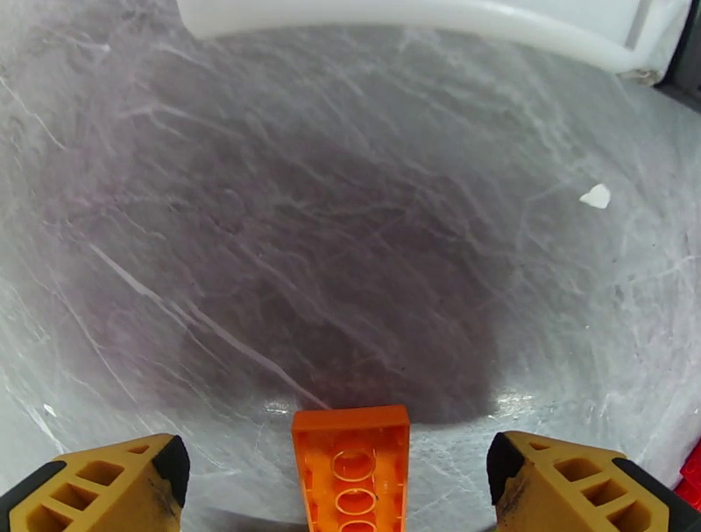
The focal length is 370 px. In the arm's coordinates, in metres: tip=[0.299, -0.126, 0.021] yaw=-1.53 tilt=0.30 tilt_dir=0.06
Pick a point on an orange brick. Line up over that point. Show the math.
Orange brick: pixel (356, 464)
Where the gripper would land: (348, 452)
Gap right in the image ≈ 0.002 m
Gap up in the image ≈ -0.005 m
Image right, in the arm's axes = (cos(yaw), sin(yaw)) = (cos(-1.53), sin(-1.53)) = (0.041, -0.999)
Image up, in the arm's axes = (-sin(yaw), cos(yaw)) = (0.999, 0.041)
Move = gap right × image right + gap up × image up = 0.002 × (0.041, -0.999) + (-0.005) × (0.999, 0.041) = (-0.005, -0.002) m
Goal = tip + move = (0.299, -0.126) + (-0.005, -0.002) = (0.294, -0.128) m
Length of the move = √((-0.005)² + (-0.002)²) = 0.005 m
Lined up to begin with (within 0.02 m)? 0.005 < 0.02, so yes
